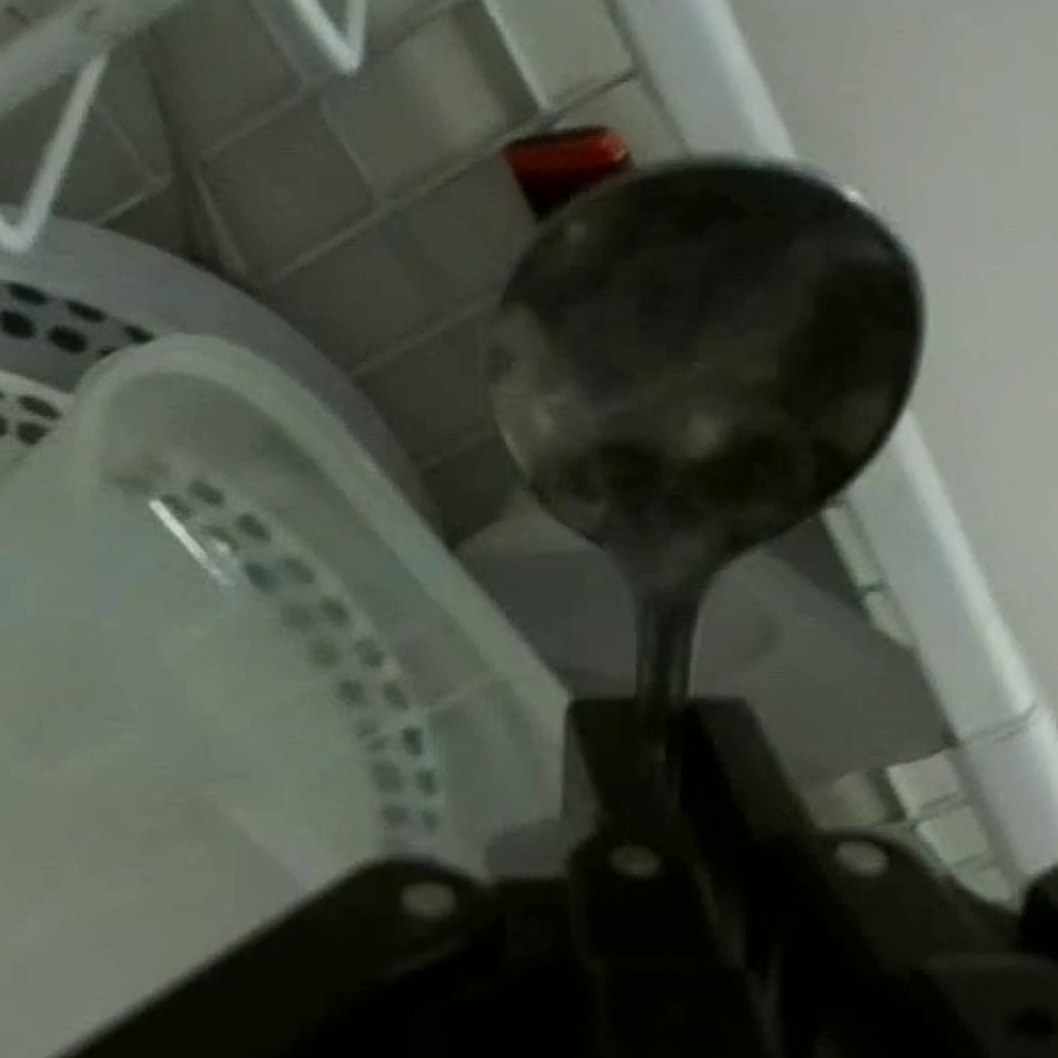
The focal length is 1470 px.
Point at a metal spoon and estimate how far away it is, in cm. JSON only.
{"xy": [707, 347], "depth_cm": 16.0}
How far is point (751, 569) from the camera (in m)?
0.367
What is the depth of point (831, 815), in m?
0.497
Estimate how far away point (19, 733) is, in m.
0.258
